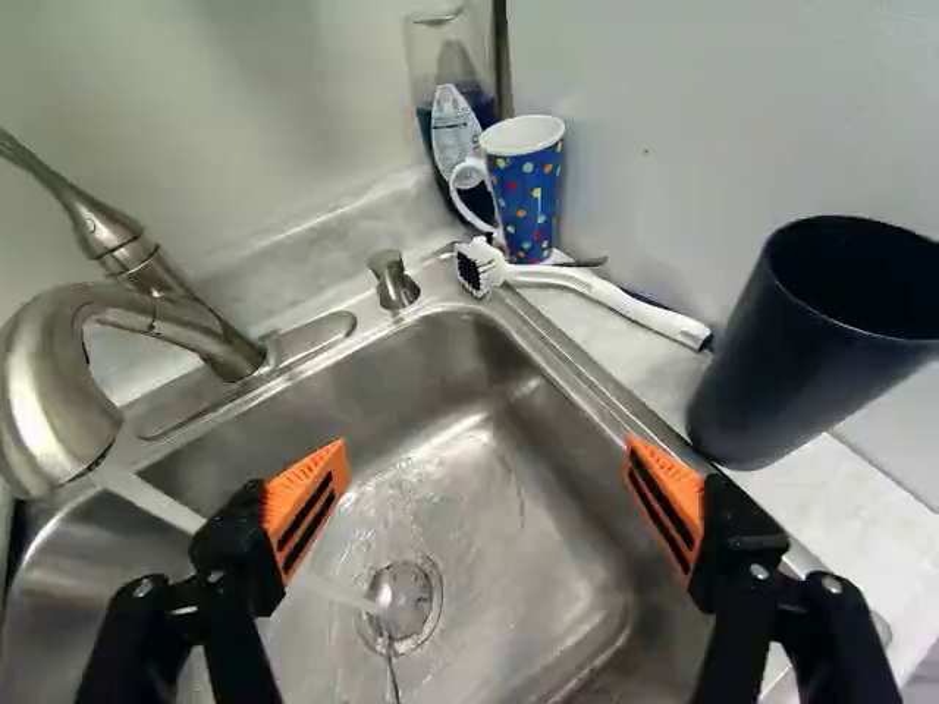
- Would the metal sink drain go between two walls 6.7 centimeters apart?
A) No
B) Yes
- A
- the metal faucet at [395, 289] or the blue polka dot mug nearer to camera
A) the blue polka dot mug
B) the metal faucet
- A
